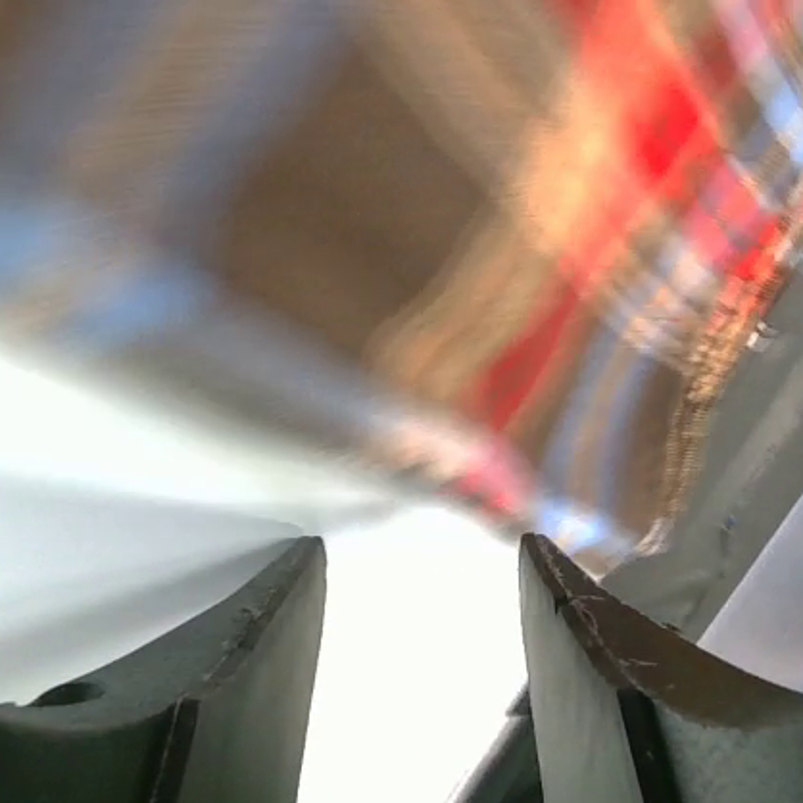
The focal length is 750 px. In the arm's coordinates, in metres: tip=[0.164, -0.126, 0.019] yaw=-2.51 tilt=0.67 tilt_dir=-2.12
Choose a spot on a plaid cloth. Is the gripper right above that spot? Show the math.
Plaid cloth: at (473, 241)
Spot straight below the gripper: (380, 508)
Offset right in the picture ≈ 0.022 m
Offset up in the picture ≈ 0.053 m
Picture right, in the arm's axes = (cos(yaw), sin(yaw)) = (cos(-2.51), sin(-2.51)) = (-0.807, -0.590)
Picture up, in the arm's axes = (-sin(yaw), cos(yaw)) = (0.590, -0.807)
Move = offset right × picture right + offset up × picture up = 0.022 × (-0.807, -0.590) + 0.053 × (0.590, -0.807) = (0.014, -0.056) m
Goal = tip + move = (0.164, -0.126) + (0.014, -0.056) = (0.178, -0.182) m
Distance to move = √(0.014² + (-0.056)²) = 0.058 m
Lined up (within 0.02 m)? 0.058 ≥ 0.02, so no
